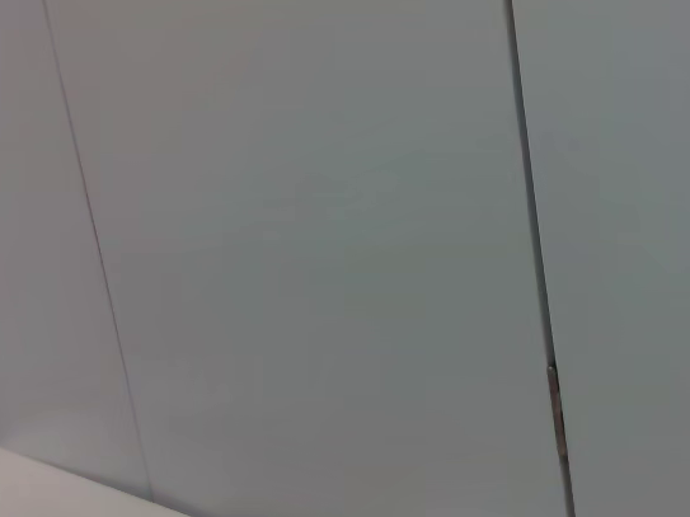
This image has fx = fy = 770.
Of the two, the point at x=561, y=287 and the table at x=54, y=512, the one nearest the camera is the point at x=561, y=287.
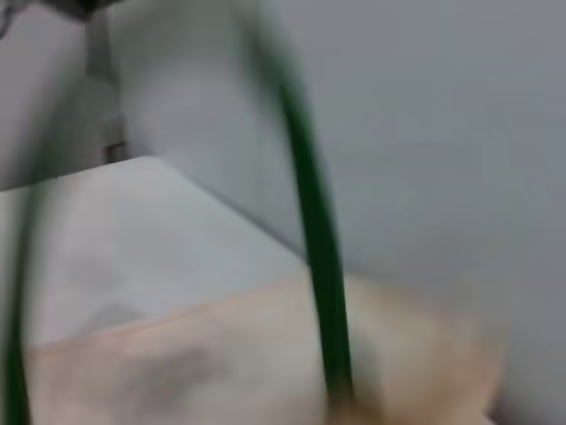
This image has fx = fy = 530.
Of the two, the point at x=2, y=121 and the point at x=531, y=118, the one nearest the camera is the point at x=531, y=118.
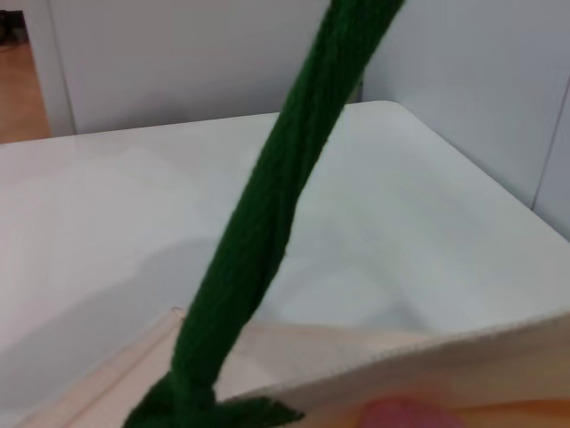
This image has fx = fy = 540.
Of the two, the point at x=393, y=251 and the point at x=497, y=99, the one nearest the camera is the point at x=393, y=251.
